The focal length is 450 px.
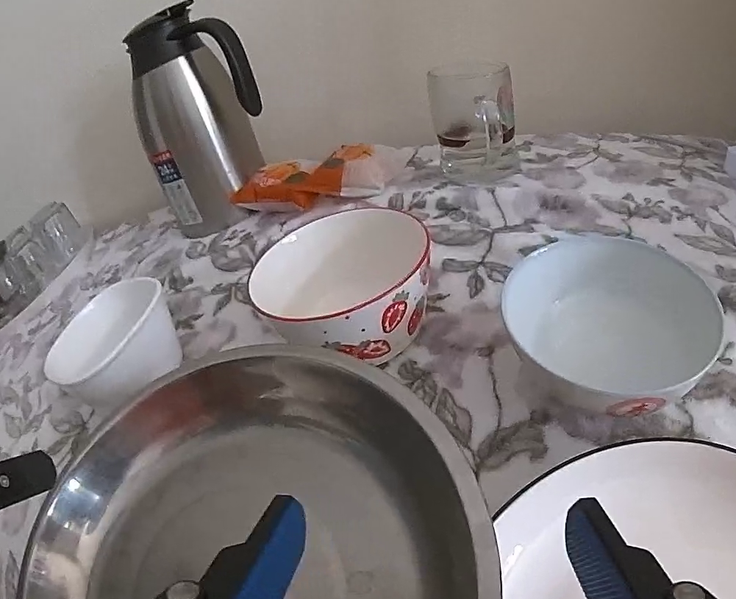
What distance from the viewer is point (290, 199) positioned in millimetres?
459

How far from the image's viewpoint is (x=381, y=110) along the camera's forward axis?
557 mm

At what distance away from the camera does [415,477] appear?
162mm

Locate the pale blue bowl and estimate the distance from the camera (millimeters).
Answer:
(613,319), 222 millimeters

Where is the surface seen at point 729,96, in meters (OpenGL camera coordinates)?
(0.462, 0.309, -0.421)

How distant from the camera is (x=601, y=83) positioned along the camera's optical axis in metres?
0.474

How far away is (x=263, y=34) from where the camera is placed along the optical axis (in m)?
0.509

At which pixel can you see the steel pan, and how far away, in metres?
(374, 561), 0.156 metres

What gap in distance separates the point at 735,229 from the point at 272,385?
0.380m

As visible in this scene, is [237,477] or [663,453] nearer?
[663,453]

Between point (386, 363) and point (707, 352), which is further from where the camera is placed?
point (386, 363)

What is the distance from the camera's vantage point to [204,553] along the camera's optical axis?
0.579 feet

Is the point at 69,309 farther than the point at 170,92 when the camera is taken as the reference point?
Yes

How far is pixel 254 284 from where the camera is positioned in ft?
0.911

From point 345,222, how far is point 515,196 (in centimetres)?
16.4

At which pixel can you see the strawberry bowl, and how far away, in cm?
[343, 282], 33.7 cm

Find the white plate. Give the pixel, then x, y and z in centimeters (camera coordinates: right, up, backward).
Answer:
(717, 525), at (15.0, -9.2, -13.3)

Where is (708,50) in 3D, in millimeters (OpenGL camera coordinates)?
(412, 356, -399)

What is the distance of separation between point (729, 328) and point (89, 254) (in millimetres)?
805

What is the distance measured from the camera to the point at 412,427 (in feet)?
0.539

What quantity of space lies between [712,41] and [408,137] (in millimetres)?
439
